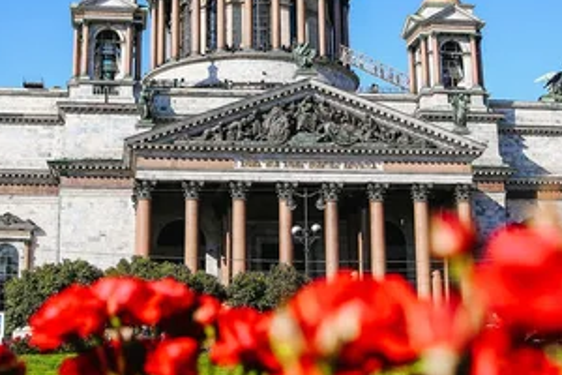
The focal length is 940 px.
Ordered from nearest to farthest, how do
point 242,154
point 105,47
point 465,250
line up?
1. point 465,250
2. point 242,154
3. point 105,47

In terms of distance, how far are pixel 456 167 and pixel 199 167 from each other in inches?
465

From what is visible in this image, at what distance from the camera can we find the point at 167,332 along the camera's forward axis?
359cm

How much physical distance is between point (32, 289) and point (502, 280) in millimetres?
34422

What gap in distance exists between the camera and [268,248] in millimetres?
47456

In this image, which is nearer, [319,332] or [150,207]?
[319,332]

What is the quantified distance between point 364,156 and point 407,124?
259 centimetres

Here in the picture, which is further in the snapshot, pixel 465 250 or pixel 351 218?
pixel 351 218

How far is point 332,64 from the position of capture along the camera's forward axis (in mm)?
55249

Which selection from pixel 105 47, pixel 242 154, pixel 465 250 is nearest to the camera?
pixel 465 250

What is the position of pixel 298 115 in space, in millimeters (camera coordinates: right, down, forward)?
(807, -3301, 42853)

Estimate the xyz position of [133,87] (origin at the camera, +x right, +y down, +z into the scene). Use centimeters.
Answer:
(-758, -517, 4798)

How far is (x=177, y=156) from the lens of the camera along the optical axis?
4150 centimetres

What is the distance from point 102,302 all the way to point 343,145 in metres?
39.3

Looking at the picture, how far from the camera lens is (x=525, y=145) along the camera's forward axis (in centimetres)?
5169

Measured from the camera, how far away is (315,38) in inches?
2243

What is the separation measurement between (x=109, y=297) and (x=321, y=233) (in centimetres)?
4215

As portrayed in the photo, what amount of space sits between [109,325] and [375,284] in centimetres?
142

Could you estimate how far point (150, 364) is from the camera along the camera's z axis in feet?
11.2

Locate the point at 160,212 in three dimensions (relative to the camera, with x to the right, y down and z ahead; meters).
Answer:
(-5.91, 1.22, 45.92)

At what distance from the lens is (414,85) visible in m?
53.8

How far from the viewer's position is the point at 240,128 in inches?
1665

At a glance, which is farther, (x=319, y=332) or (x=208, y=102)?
(x=208, y=102)
